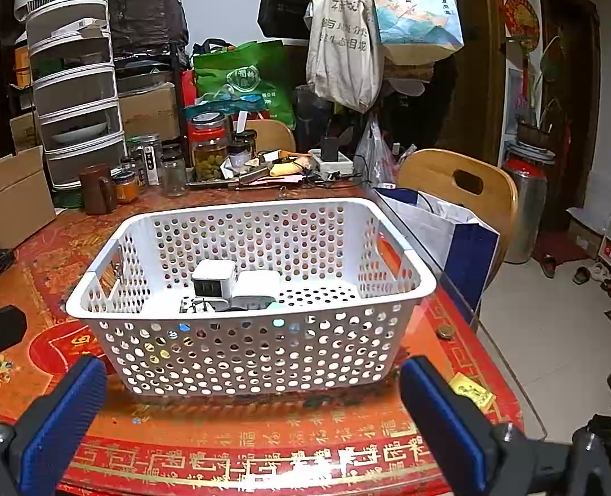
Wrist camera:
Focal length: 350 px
[request] The point at (405,429) and the table near (201,461): distance in millimetres? Roughly is fine. Format: JSON
[reply] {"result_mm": 188}
[request] Report the depth value at the point at (202,437). Measure in millimetres. Roughly is fine. Format: JSON
[reply] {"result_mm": 273}
[request] distance camera the table near (201,461)
Measure in millimetres. Roughly is fine. Format: JSON
[reply] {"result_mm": 251}
[request] how far away is the point at (405,429) from the camera in this shot
Measure in millimetres. Roughly is fine. Format: JSON
[reply] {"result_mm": 285}
[request] Please compute the straight-line distance between the point at (335,344) and the point at (299,25). Measure in millimetres. Roughly is fine. Format: JSON
[reply] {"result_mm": 1178}
[request] camera to the point at (335,344) longer than camera to the point at (299,25)? Format: JSON
[reply] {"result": false}
[request] Check whether the point at (495,155) lies at a greater depth than the point at (460,195). Format: JSON
[reply] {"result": true}
[request] Tell me the distance from the viewpoint to the point at (68,22). Measure in millimetres. Roughly is fine. Format: JSON
[reply] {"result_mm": 587}
